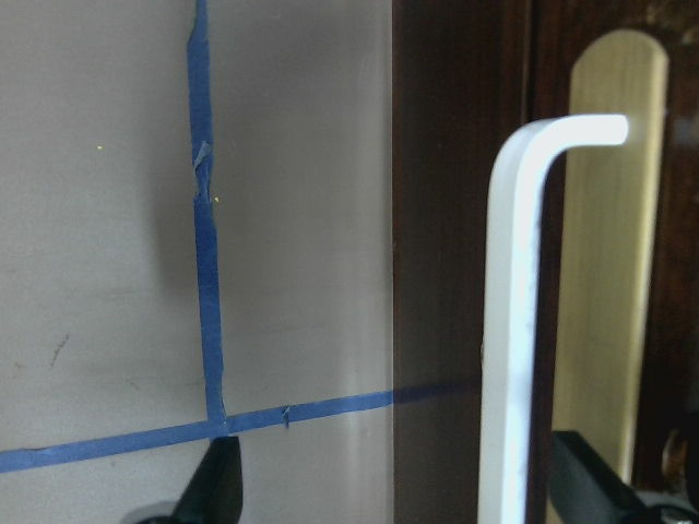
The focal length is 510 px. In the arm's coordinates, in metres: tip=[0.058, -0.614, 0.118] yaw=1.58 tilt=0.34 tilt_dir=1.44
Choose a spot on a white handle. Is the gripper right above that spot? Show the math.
White handle: pixel (513, 328)
Where the gripper would land: (299, 335)
Gap right in the image ≈ 0.021 m
Gap up in the image ≈ 0.044 m
Image right, in the arm's axes = (cos(yaw), sin(yaw)) = (cos(1.58), sin(1.58)) = (-0.009, 1.000)
Image up, in the arm's axes = (-sin(yaw), cos(yaw)) = (-1.000, -0.009)
Move = gap right * image right + gap up * image up = 0.021 * (-0.009, 1.000) + 0.044 * (-1.000, -0.009) = (-0.044, 0.021) m
Target = tip + move = (0.058, -0.614) + (-0.044, 0.021) = (0.014, -0.593) m
Distance to move = sqrt((-0.044)^2 + 0.021^2) = 0.049 m
Lined up (within 0.02 m)? 0.049 >= 0.02, so no
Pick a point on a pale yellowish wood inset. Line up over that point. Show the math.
Pale yellowish wood inset: pixel (617, 218)
Where the gripper would land: (299, 335)
Gap right in the image ≈ 0.047 m
Gap up in the image ≈ 0.072 m
Image right, in the arm's axes = (cos(yaw), sin(yaw)) = (cos(1.58), sin(1.58)) = (-0.009, 1.000)
Image up, in the arm's axes = (-sin(yaw), cos(yaw)) = (-1.000, -0.009)
Move = gap right * image right + gap up * image up = 0.047 * (-0.009, 1.000) + 0.072 * (-1.000, -0.009) = (-0.072, 0.046) m
Target = tip + move = (0.058, -0.614) + (-0.072, 0.046) = (-0.014, -0.568) m
Distance to move = sqrt((-0.072)^2 + 0.046^2) = 0.085 m
Lined up already (within 0.02 m)? 0.085 >= 0.02, so no
